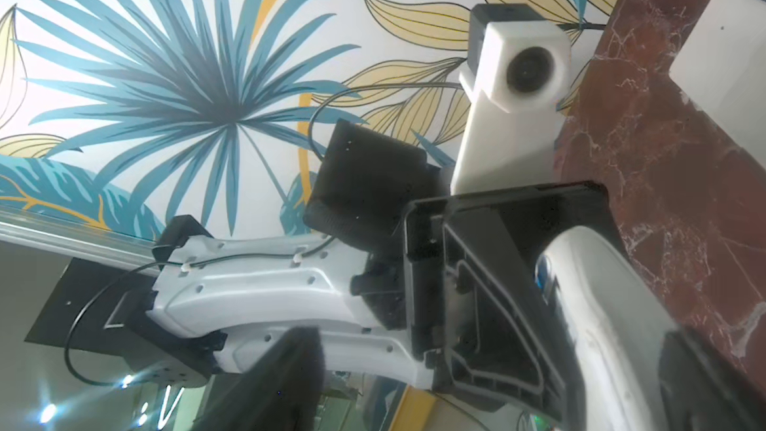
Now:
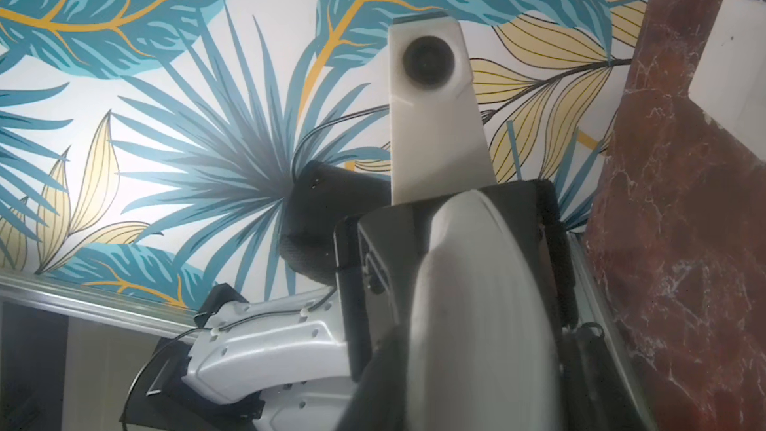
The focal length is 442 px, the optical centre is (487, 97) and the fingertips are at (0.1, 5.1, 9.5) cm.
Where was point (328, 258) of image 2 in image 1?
[362, 224]
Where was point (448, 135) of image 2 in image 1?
[524, 137]
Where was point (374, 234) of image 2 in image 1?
[468, 239]
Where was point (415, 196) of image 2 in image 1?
[477, 187]
